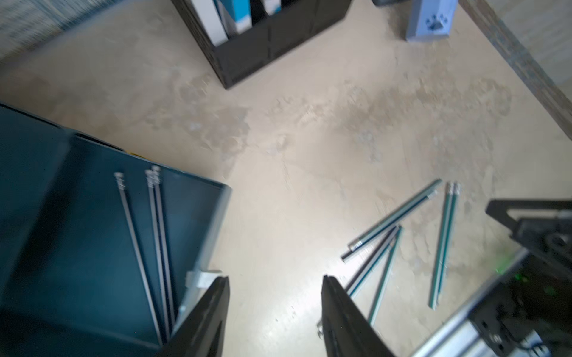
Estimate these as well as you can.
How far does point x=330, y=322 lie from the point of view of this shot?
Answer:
I'd say 8.6cm.
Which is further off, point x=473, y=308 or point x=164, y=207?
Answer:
It would be point x=473, y=308.
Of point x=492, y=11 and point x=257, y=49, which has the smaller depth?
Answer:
Should be point x=257, y=49.
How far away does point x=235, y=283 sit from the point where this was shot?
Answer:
About 29.1cm.
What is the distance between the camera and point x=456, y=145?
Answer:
Maybe 34.0cm.
